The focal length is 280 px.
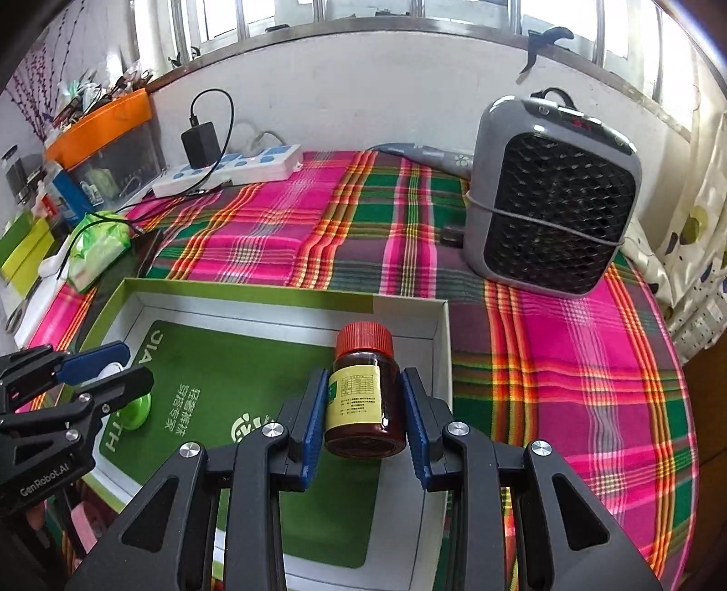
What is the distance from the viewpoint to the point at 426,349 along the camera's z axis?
157mm

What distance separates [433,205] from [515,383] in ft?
0.62

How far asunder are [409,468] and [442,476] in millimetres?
61

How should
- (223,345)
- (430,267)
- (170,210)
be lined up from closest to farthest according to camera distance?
1. (223,345)
2. (430,267)
3. (170,210)

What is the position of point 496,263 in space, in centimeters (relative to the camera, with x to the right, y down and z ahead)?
(8.8, -2.2, 17.0)

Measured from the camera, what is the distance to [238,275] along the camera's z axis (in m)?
0.21

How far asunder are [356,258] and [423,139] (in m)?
0.28

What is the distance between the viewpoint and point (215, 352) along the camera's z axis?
16.0cm

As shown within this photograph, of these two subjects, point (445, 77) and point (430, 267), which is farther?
point (445, 77)

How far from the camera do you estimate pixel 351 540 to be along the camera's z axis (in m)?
0.09

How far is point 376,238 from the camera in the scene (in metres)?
0.23

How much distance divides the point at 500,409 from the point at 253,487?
0.13 meters

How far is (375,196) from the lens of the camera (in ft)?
0.94

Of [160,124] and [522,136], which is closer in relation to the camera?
[522,136]

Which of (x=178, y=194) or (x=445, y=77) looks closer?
(x=445, y=77)

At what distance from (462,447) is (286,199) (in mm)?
290

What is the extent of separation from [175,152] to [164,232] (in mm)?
341

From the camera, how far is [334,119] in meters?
0.37

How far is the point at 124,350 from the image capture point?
13.3cm

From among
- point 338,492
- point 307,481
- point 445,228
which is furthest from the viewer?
point 445,228

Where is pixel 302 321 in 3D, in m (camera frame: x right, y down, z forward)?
(-0.036, 0.015, 0.164)

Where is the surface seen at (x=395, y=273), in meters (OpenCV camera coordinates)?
(0.023, -0.015, 0.199)

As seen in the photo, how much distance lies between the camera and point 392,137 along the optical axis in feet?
1.23
